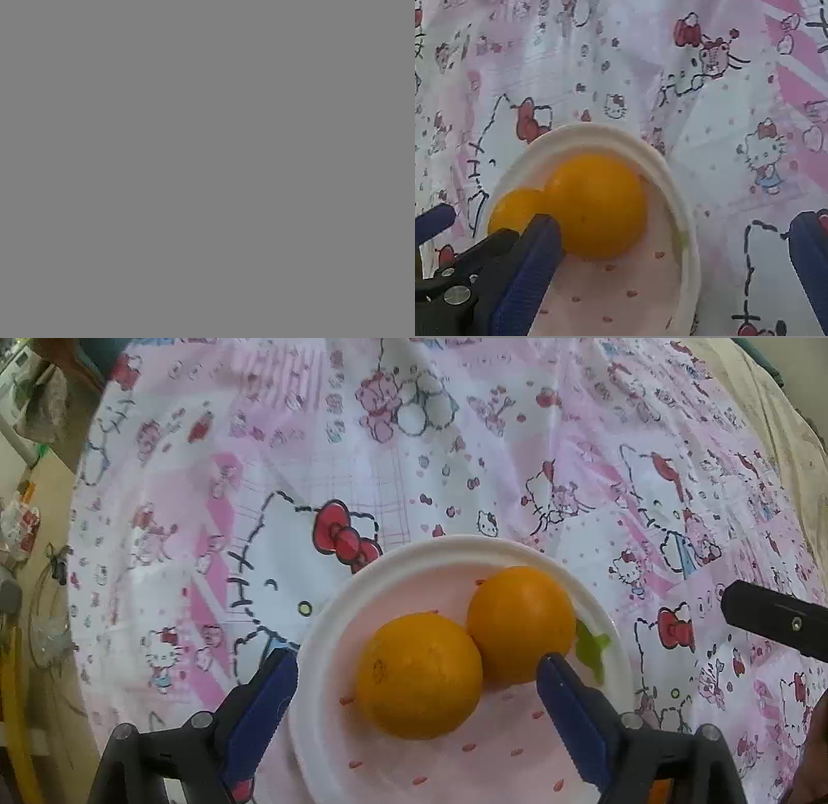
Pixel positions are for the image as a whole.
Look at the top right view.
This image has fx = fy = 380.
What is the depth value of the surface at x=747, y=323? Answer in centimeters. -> Approx. 17.7 centimeters
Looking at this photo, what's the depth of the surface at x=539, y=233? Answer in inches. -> Approx. 4.4 inches
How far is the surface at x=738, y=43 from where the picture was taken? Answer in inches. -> Approx. 8.5 inches
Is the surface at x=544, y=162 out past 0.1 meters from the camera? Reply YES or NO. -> YES
